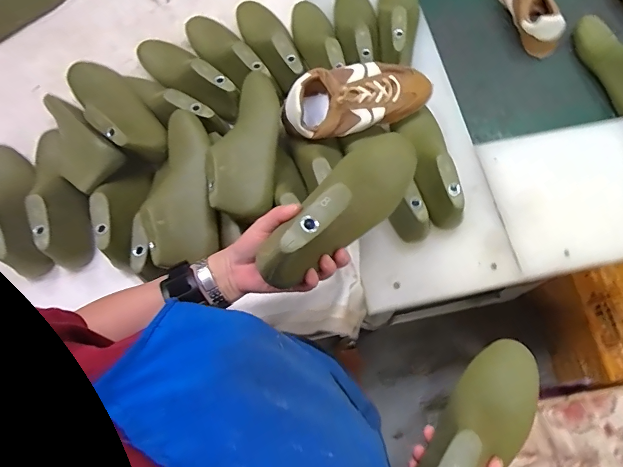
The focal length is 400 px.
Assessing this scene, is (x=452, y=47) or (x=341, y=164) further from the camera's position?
(x=452, y=47)

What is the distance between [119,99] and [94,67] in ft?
0.285

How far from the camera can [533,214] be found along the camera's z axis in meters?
0.639

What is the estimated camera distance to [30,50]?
83.9cm

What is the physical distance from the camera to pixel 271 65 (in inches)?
27.93

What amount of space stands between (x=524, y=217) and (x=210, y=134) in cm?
53.0

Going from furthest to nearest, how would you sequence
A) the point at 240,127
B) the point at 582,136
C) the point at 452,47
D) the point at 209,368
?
the point at 452,47 > the point at 582,136 > the point at 240,127 > the point at 209,368

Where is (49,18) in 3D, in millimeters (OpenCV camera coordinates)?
(-521, -431, 840)

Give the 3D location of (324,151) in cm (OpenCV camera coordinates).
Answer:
(2.2, -13.2, 64.8)

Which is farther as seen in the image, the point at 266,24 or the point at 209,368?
the point at 266,24

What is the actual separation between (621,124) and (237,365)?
0.765m

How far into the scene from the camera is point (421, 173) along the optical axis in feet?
1.926

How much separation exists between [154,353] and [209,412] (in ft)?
0.157

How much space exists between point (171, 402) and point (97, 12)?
0.894 metres

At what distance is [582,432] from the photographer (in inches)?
25.69

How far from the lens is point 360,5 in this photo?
2.581ft

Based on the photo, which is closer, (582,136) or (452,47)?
(582,136)

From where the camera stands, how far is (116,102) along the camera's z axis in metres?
0.684

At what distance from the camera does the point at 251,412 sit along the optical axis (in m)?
0.248

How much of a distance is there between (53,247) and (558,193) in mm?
804

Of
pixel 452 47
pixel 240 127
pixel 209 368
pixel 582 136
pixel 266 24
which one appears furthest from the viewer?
pixel 452 47

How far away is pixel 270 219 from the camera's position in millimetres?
413

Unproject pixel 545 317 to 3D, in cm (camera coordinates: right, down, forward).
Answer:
(85.2, 30.4, 140.3)
